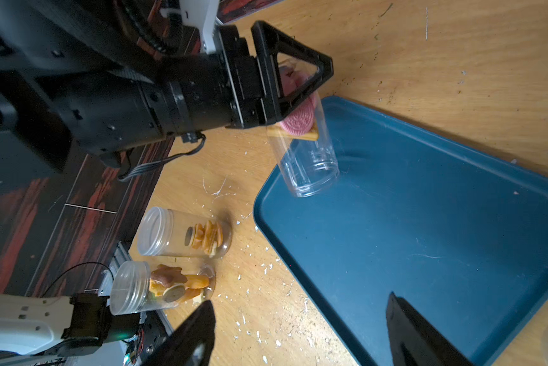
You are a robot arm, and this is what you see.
**From the camera's view, does the upended jar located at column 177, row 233 add to the count of things on the gripper's right side?
A) no B) yes**
A

**For a person standing where the camera is and facing the same way, which hand, right or left, is nearer to the upended jar?
A) left B) right**
A

**If this photo were printed and then turned round through a half circle, which side would the blue tray located at column 437, row 224 be on, left or right?
A) left B) right**
A

